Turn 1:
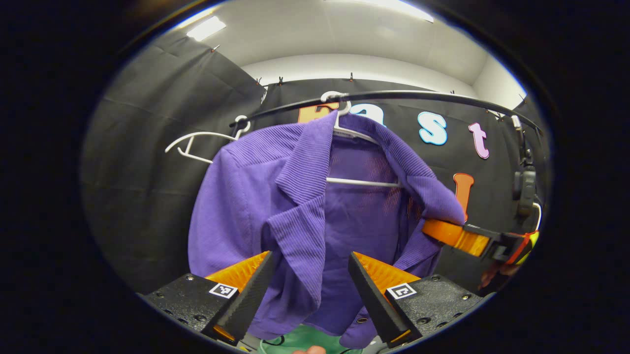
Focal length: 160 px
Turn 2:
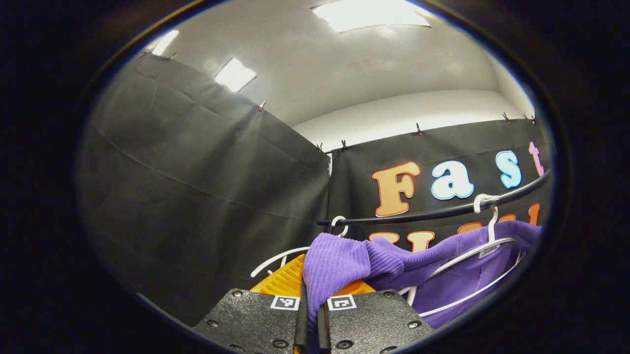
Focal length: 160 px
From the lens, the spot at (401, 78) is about 56.2 inches away.
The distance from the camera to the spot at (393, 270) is 4.0 inches.
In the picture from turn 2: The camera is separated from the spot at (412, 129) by 35.5 inches.
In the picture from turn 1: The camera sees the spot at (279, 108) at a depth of 14.0 inches.
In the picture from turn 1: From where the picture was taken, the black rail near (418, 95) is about 7.6 inches away.
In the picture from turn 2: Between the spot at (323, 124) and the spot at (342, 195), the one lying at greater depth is the spot at (323, 124).
